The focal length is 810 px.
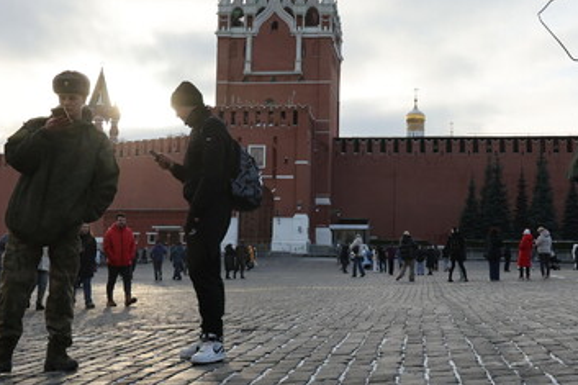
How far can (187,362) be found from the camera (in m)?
4.63

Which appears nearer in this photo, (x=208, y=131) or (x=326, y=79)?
(x=208, y=131)

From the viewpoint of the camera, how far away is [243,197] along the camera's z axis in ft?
15.7

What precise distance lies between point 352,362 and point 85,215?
5.41 feet

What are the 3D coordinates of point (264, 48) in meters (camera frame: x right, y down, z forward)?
(-1.69, -9.93, 55.72)

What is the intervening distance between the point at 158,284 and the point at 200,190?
52.8ft

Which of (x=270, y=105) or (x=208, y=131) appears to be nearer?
(x=208, y=131)

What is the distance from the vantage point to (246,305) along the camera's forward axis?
10.4 meters

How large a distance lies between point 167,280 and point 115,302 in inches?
433

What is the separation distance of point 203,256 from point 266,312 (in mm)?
4446

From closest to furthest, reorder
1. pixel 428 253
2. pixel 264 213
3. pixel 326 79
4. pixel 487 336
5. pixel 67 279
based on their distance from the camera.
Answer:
1. pixel 67 279
2. pixel 487 336
3. pixel 428 253
4. pixel 264 213
5. pixel 326 79

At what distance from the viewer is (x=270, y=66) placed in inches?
2184

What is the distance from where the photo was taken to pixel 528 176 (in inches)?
1883

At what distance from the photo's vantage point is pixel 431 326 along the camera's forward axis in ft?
21.5

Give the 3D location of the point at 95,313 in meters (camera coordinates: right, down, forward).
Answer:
(-2.13, 1.32, 9.56)

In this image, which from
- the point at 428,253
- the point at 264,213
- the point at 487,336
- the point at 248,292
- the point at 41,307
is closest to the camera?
the point at 487,336

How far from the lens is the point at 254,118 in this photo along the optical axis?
154ft

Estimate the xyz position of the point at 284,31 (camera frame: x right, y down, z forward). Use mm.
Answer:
(-347, -11057, 55511)

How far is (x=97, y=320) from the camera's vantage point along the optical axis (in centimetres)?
846

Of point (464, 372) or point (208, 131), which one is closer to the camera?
point (464, 372)

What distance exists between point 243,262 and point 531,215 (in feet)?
78.3

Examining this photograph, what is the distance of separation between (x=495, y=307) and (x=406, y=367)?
5017mm

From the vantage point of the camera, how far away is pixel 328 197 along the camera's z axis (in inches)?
1900
